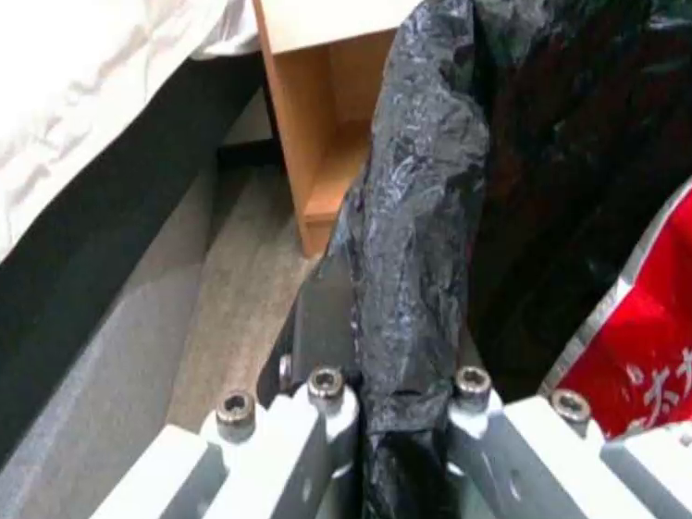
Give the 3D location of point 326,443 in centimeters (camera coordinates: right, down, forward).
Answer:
(-0.4, 2.7, 8.7)

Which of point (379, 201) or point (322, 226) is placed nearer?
point (379, 201)

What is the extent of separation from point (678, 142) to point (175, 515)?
0.712 ft

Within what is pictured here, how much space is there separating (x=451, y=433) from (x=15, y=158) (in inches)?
13.89

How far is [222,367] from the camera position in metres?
0.668

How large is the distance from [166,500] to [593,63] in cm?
17.4

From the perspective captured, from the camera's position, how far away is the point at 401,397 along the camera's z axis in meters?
0.089

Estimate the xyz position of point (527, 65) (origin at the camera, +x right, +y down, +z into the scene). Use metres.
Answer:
(0.057, -0.046, 0.144)

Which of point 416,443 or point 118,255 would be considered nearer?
point 416,443

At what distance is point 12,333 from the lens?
0.354 meters

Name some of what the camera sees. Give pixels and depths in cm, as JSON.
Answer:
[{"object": "red-white carton", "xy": [679, 337], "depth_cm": 20.9}]

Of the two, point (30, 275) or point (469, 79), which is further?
point (30, 275)

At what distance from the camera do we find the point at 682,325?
20.8cm

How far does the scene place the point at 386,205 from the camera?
106 mm

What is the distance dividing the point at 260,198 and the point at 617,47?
0.888m

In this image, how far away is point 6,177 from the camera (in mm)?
308

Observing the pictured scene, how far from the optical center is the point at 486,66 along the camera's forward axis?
13.8 centimetres

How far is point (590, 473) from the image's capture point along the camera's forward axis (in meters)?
0.070
